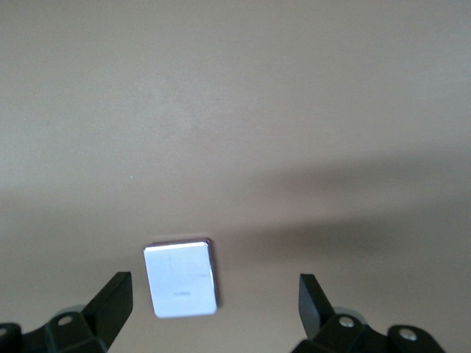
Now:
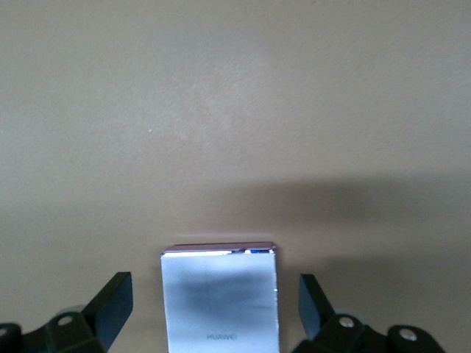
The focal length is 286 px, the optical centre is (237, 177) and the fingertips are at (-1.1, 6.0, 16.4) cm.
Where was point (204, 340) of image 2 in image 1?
[173, 298]
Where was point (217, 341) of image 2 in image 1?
[179, 297]
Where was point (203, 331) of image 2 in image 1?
[172, 293]
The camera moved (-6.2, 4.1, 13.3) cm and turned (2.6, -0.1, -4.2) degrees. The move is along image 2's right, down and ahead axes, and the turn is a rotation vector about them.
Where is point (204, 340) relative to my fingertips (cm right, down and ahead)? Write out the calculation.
In image 1: (173, 298)
Lens distortion: small
Without the rotation = (173, 298) rotated by (-2.6, 0.1, 4.2) degrees = (163, 308)
Shift in x = 163 − 204 = -41 px
Pixels from centre = 163 − 237 = -74 px
Depth = (focal length × move right − pixels from centre × move ahead) ÷ shift = (286 × (-6.2) − (-74) × 13.3) ÷ (-41) = (-1773.2 − (-984.2)) ÷ (-41) = -789 ÷ (-41) = 19.2 cm
Right of the camera = (x − centre x) × depth ÷ focal length = (204 − 237) × 19.2 ÷ 286 = -2.2 cm
Down from the camera = (y − centre y) × depth ÷ focal length = (340 − 177) × 19.2 ÷ 286 = 10.9 cm
From the fingertips = (right, down, depth) − fingertips = (-2.2, 10.9, 19.2) − (-1.1, 6.0, 16.4) = (-1.1, 4.9, 2.8) cm
Between the fingers? no
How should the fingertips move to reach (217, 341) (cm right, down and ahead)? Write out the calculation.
In image 1: (179, 297)
Lens distortion: small
Without the rotation = (179, 297) rotated by (-2.6, 0.1, 4.2) degrees = (169, 308)
Shift in x = 169 − 217 = -48 px
Pixels from centre = 169 − 237 = -68 px
Depth = (focal length × move right − pixels from centre × move ahead) ÷ shift = (286 × (-6.2) − (-68) × 13.3) ÷ (-48) = (-1773.2 − (-904.4)) ÷ (-48) = -868.8 ÷ (-48) = 18.1 cm
Right of the camera = (x − centre x) × depth ÷ focal length = (217 − 237) × 18.1 ÷ 286 = -1.3 cm
Down from the camera = (y − centre y) × depth ÷ focal length = (341 − 177) × 18.1 ÷ 286 = 10.4 cm
From the fingertips = (right, down, depth) − fingertips = (-1.3, 10.4, 18.1) − (-1.1, 6.0, 16.4) = (-0.2, 4.4, 1.7) cm
Between the fingers? no
